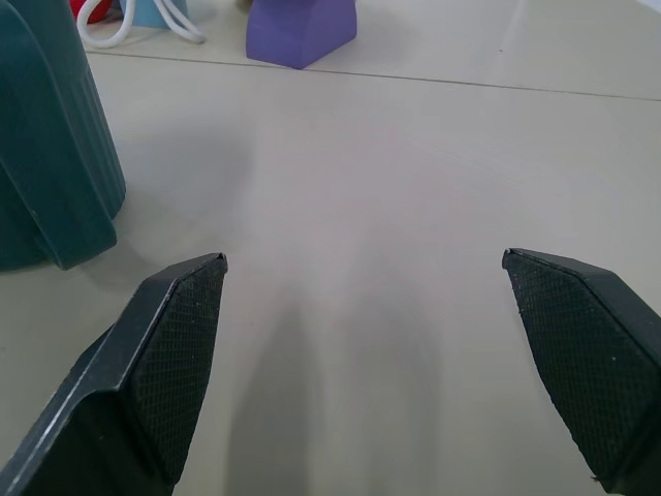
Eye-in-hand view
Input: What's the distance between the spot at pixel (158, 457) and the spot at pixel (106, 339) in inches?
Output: 0.8 inches or so.
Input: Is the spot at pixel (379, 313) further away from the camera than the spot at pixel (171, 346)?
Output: Yes
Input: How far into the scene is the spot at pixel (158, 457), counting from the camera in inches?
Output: 2.4 inches from the camera.
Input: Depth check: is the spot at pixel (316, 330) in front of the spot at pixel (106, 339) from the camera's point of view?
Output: No
